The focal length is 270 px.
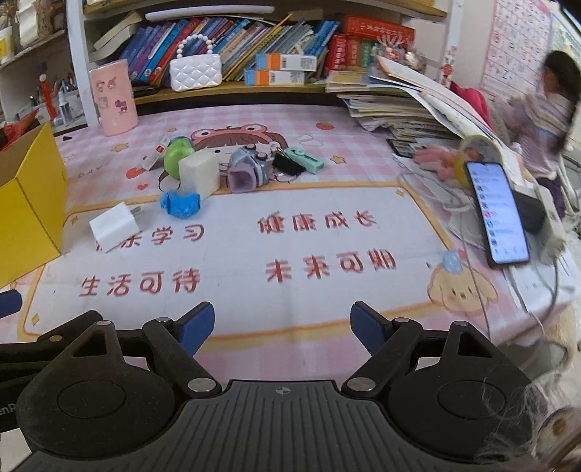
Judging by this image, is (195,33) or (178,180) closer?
(178,180)

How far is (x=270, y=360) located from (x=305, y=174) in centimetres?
25.9

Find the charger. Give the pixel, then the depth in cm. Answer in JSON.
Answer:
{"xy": [115, 227], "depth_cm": 25.4}

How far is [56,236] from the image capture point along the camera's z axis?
0.820 ft

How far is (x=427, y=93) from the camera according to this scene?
37.9 cm

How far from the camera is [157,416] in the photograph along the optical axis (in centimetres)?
4.3

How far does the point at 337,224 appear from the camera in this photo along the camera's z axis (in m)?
0.304

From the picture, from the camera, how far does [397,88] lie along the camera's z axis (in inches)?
15.69

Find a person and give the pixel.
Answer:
(537,120)

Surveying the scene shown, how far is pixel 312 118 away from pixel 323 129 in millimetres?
59

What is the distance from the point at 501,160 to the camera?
1.020ft

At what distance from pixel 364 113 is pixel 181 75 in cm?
42.2

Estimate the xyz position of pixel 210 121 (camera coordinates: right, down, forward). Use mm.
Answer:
(-141, -243, 502)

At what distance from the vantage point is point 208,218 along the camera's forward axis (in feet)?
0.994

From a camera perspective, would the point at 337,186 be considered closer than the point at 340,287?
No

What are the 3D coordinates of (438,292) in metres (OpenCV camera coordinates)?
(0.161, 0.052, 0.242)

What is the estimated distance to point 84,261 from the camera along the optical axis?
249 millimetres

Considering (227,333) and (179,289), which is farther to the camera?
(179,289)

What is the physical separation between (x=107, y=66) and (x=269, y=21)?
0.400 meters

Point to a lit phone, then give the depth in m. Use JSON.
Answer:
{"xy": [498, 212], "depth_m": 0.278}
